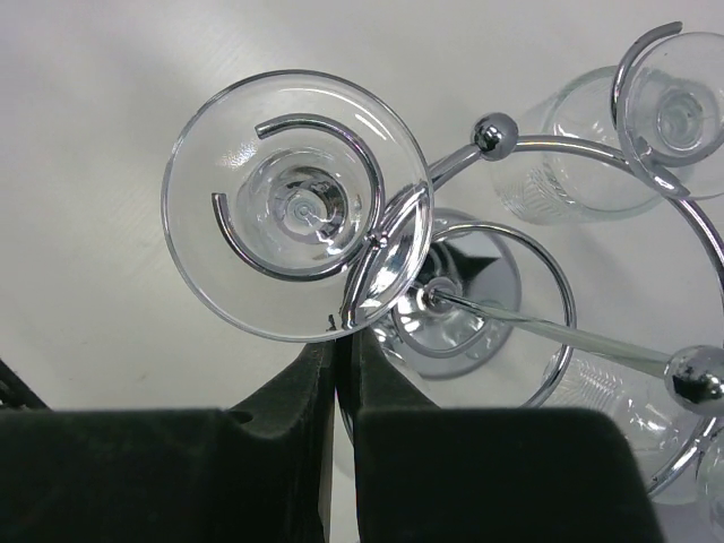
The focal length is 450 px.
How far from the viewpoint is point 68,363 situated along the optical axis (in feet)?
1.33

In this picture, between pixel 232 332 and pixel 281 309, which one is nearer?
pixel 281 309

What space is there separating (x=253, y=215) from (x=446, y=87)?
0.32 meters

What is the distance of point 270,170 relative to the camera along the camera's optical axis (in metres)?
0.12

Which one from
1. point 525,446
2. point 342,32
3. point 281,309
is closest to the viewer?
point 525,446

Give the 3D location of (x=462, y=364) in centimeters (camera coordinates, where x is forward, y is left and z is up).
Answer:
(40.1, -8.8, -8.2)

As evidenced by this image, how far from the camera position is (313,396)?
0.286ft

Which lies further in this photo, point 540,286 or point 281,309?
point 540,286

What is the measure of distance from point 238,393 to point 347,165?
335 mm

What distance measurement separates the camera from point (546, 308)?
1.303ft

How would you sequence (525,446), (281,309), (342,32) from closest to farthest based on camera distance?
(525,446) < (281,309) < (342,32)

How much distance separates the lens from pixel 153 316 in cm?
40.2

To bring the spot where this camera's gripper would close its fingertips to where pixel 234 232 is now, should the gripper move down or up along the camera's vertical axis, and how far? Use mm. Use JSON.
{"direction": "up", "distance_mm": 31}

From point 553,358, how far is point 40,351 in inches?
18.44

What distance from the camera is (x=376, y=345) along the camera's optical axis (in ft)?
0.40

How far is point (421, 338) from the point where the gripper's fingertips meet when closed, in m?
0.25

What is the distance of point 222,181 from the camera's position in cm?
11.5

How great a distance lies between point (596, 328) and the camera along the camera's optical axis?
0.40m

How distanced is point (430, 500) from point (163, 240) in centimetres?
41.4

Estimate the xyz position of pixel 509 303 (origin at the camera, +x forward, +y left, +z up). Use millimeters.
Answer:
(393, -128, -26)

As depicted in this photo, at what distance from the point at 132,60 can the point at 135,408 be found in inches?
12.32

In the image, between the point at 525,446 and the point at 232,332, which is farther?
the point at 232,332

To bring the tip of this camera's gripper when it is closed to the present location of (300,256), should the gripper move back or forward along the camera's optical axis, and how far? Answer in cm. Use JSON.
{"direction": "back", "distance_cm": 2.7}

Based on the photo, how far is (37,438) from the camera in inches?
1.28

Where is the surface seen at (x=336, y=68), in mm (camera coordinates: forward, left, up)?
(384, 25, 178)

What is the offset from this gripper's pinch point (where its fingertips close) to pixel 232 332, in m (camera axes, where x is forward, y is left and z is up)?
(0.252, 0.114, -0.033)

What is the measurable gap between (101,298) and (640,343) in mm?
490
